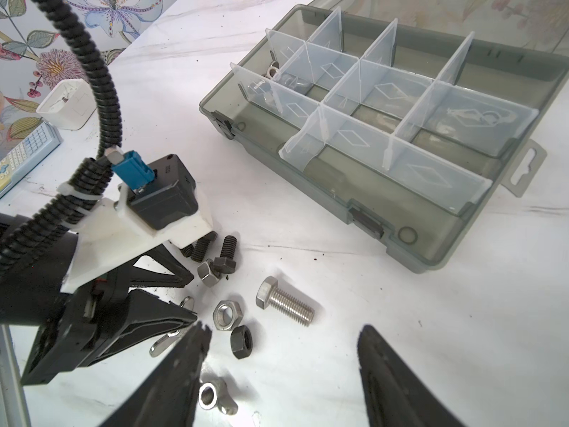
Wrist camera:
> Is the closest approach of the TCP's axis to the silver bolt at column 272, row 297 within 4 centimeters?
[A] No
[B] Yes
[A]
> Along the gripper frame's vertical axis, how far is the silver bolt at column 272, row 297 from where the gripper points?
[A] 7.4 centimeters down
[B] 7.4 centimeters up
[A]
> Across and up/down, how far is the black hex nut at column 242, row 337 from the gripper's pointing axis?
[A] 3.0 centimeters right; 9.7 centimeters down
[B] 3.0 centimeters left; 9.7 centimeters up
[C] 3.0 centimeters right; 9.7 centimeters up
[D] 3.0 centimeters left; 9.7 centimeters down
[D]
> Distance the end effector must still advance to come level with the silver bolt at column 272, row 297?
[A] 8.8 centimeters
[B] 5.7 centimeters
[A]
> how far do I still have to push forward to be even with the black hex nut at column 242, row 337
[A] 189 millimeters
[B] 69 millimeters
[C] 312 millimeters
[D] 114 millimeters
[B]
